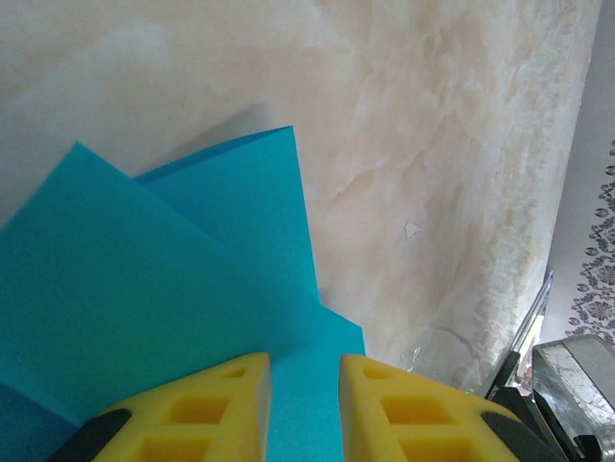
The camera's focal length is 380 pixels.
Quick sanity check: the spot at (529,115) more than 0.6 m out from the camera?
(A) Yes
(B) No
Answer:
(B)
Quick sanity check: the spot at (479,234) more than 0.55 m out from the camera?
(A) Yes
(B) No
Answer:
(B)
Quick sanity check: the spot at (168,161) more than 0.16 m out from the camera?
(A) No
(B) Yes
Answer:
(A)
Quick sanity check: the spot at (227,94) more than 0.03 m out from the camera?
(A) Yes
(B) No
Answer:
(A)
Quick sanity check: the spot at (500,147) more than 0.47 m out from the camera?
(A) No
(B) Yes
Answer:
(A)
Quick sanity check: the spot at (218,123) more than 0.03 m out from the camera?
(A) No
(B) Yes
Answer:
(B)
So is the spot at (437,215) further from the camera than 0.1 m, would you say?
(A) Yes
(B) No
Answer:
(A)
